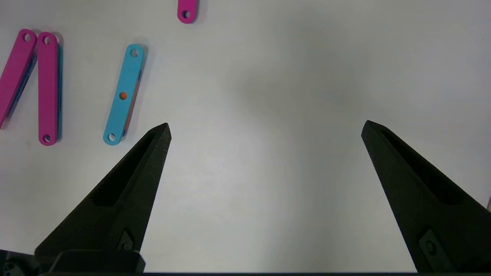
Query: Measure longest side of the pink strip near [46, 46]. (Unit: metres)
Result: 0.129
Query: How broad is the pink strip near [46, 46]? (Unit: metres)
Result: 0.022
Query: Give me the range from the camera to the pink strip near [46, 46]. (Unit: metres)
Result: 0.280
